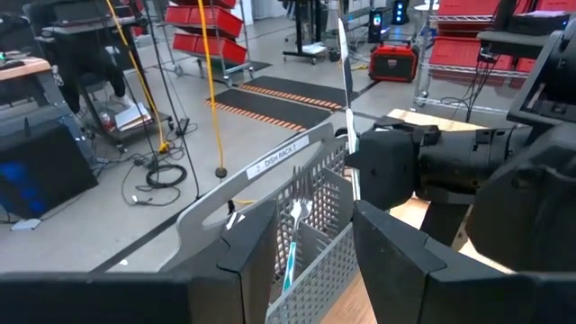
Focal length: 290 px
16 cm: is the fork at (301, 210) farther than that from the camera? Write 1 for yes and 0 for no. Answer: 1
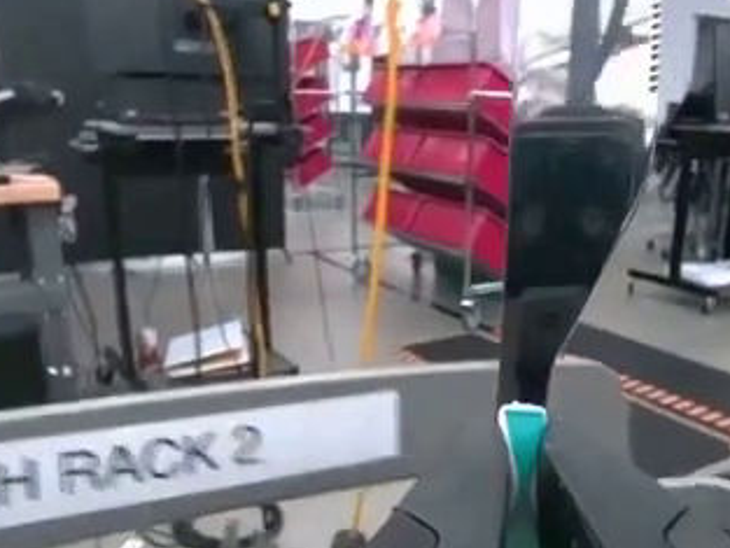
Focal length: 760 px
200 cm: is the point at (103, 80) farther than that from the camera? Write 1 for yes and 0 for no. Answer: 1
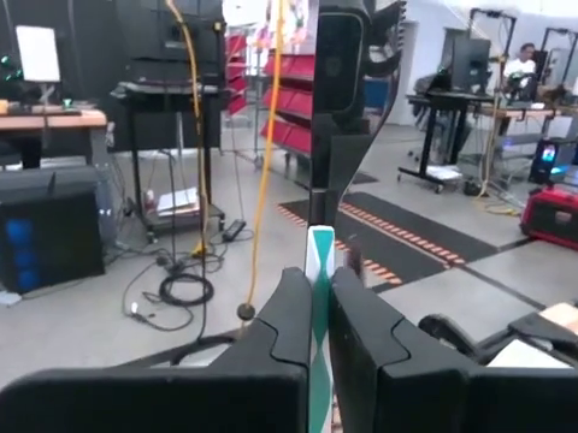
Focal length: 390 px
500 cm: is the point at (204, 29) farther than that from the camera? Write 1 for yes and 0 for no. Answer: 0
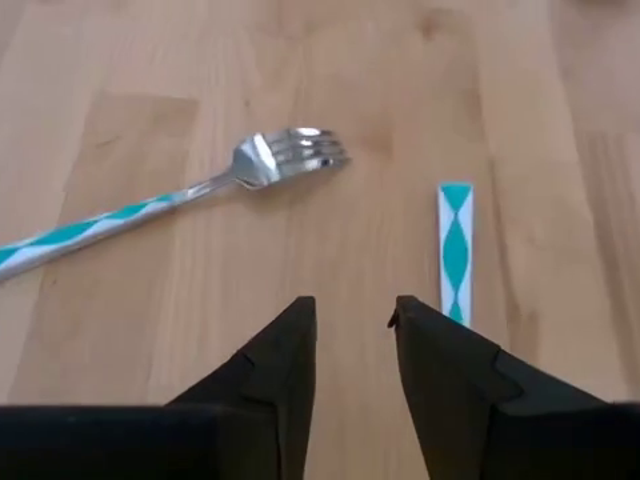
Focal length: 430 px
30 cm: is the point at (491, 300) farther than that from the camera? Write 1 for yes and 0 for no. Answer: 0
